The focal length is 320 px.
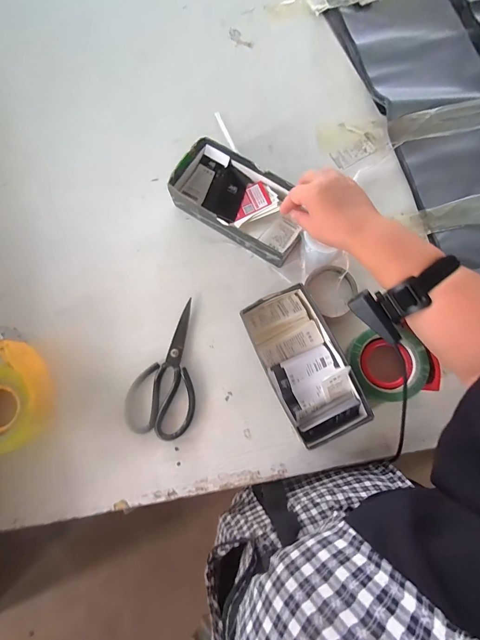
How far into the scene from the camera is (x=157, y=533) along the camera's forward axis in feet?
4.90

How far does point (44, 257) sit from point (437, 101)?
2.469ft

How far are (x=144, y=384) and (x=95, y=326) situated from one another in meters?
0.13

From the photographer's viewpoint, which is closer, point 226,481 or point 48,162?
point 226,481

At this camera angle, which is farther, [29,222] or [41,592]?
[41,592]

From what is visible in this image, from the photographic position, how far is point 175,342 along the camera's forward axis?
0.50 meters

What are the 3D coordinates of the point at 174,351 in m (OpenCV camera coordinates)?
(-0.101, 0.049, 0.488)

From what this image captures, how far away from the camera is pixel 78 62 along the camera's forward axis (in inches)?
25.58

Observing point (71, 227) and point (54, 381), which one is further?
point (71, 227)

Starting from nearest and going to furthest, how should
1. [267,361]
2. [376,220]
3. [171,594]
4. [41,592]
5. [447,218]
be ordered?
[376,220] < [267,361] < [447,218] < [41,592] < [171,594]

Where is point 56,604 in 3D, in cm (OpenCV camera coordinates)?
(-70.7, 109.4, 121.6)

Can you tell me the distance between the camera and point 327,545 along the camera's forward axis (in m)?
0.22

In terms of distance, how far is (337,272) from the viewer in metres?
0.51

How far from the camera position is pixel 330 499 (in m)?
0.40

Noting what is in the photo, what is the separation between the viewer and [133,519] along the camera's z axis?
57.54 inches

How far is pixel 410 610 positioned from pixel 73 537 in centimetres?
154.9

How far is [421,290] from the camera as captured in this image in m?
0.33

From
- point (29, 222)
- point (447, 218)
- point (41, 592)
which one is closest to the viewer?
point (447, 218)

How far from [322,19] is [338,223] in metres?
0.54

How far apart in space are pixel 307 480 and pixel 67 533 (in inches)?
51.05

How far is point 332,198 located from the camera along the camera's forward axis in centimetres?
36.6

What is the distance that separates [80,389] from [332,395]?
1.231 feet

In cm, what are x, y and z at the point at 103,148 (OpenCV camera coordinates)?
(-26.8, -33.7, 62.0)
